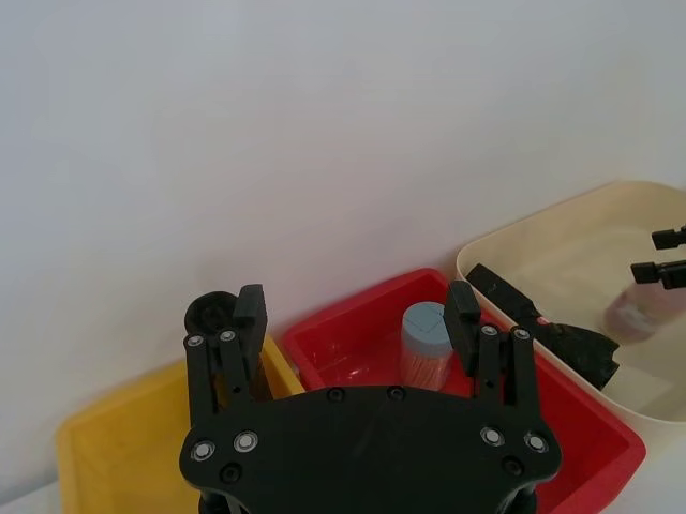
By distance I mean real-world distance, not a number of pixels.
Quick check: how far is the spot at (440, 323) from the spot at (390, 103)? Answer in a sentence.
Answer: The distance separating the spot at (440, 323) and the spot at (390, 103) is roughly 7.5 inches.
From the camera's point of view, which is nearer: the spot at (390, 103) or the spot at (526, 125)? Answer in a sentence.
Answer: The nearer to the camera, of the spot at (390, 103) and the spot at (526, 125), is the spot at (390, 103).
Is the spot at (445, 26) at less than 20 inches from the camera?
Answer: yes
